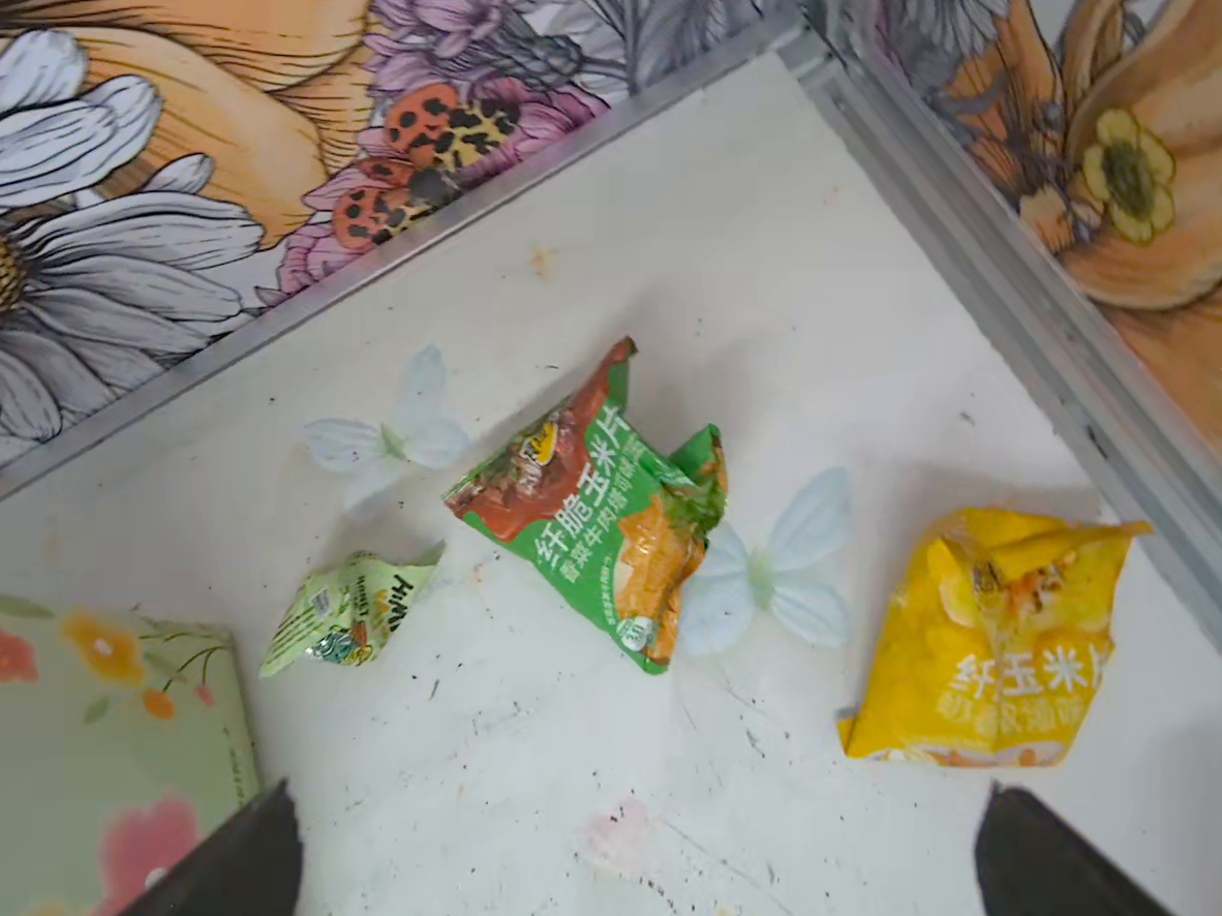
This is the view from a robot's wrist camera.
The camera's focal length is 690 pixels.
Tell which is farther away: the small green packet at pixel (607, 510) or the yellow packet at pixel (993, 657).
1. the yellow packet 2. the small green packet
2.
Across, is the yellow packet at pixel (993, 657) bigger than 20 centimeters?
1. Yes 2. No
2.
